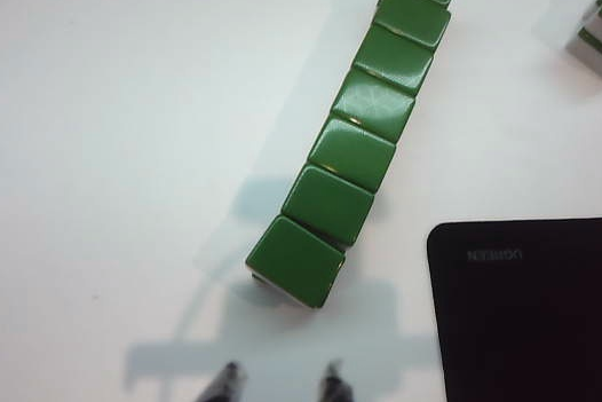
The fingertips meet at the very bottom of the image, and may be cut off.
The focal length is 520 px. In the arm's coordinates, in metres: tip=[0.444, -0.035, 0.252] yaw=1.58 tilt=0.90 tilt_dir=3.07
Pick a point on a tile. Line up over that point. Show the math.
Tile: at (288, 258)
Spot straight below the gripper: (273, 390)
Error right in the picture: about 0.004 m
Error up in the picture: about 0.063 m
Picture right, in the arm's axes = (cos(yaw), sin(yaw)) = (cos(1.58), sin(1.58)) = (-0.009, 1.000)
Picture up, in the arm's axes = (-sin(yaw), cos(yaw)) = (-1.000, -0.009)
Move = error right * picture right + error up * picture up = 0.004 * (-0.009, 1.000) + 0.063 * (-1.000, -0.009) = (-0.063, 0.003) m
Target = tip + move = (0.444, -0.035) + (-0.063, 0.003) = (0.381, -0.032) m
Distance to move = sqrt((-0.063)^2 + 0.003^2) = 0.063 m
Lined up to begin with (within 0.02 m)? 0.063 >= 0.02, so no
